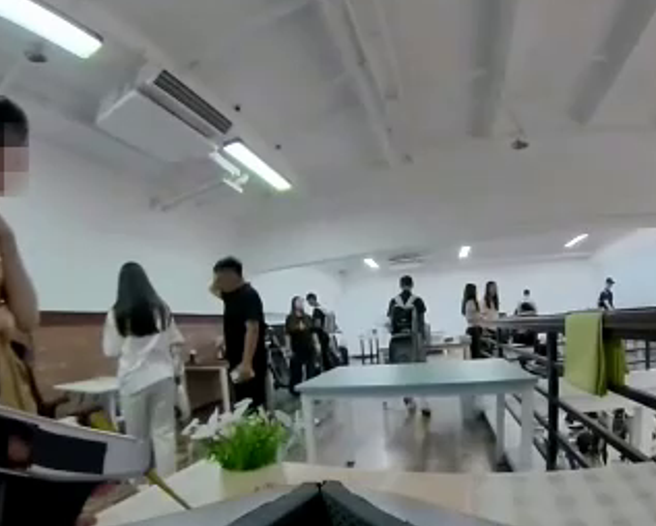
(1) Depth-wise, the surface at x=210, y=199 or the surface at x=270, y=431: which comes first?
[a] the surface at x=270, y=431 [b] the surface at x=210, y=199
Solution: a
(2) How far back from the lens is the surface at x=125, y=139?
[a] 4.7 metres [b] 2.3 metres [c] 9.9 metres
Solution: b
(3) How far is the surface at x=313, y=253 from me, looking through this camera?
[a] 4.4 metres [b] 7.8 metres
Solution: a
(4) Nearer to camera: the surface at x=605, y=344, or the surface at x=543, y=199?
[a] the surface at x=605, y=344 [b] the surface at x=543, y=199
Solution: a
